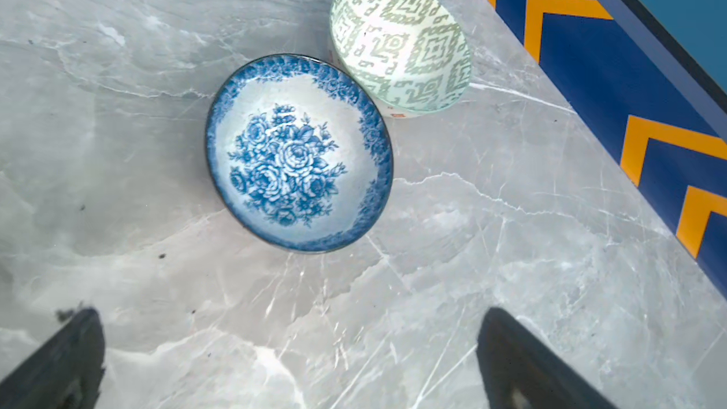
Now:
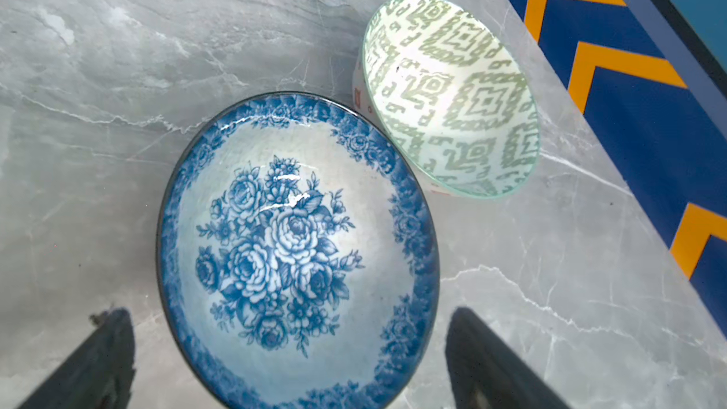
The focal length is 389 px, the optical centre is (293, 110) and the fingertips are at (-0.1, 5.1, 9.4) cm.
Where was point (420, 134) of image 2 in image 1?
[387, 81]
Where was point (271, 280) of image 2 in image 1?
[283, 187]
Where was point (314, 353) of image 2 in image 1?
[315, 226]
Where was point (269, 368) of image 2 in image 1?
[286, 232]
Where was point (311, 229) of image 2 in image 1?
[308, 153]
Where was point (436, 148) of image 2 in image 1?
[400, 89]
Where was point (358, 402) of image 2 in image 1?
[342, 237]
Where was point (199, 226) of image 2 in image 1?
[229, 153]
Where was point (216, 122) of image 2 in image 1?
[232, 79]
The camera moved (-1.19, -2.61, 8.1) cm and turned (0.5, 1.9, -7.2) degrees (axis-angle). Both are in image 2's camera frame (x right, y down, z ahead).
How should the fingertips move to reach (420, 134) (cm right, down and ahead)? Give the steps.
Match in image 1: (387, 81)
Lens distortion: small
Corrected for the turn = (387, 81) rotated by (-0.5, -1.9, 7.2) degrees = (376, 96)
Shift in x = 376 - 420 = -44 px
Pixels from centre = 376 - 293 = 83 px
Depth = (focal length * move right - pixels from centre * move ahead) / shift = (389 * (-1.19) - 83 * 8.1) / (-44) = (-462.91 - 672.3) / (-44) = -1135.21 / (-44) = 25.8 cm
Right of the camera = (x - centre x) * depth / focal length = (420 - 293) * 25.8 / 389 = 8.4 cm
Down from the camera = (y - centre y) * depth / focal length = (134 - 110) * 25.8 / 389 = 1.6 cm
From the fingertips = (right, down, depth) - fingertips = (8.4, 1.6, 25.8) - (-0.1, 5.1, 9.4) = (8.5, -3.5, 16.4) cm
Between the fingers? no
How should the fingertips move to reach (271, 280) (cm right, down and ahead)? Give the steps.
Match in image 1: (283, 187)
Lens distortion: small
Corrected for the turn = (283, 187) rotated by (-0.5, -1.9, 7.2) degrees = (260, 188)
Shift in y = 188 - 280 = -92 px
Pixels from centre = 188 - 110 = 78 px
Depth = (focal length * move down - pixels from centre * move ahead) / shift = (389 * (-2.61) - 78 * 8.1) / (-92) = (-1015.29 - 631.8) / (-92) = -1647.09 / (-92) = 17.9 cm
Right of the camera: about -1.0 cm
Down from the camera: about 7.3 cm
From the fingertips = (right, down, depth) - fingertips = (-1.0, 7.3, 17.9) - (-0.1, 5.1, 9.4) = (-0.9, 2.2, 8.5) cm
Between the fingers? no
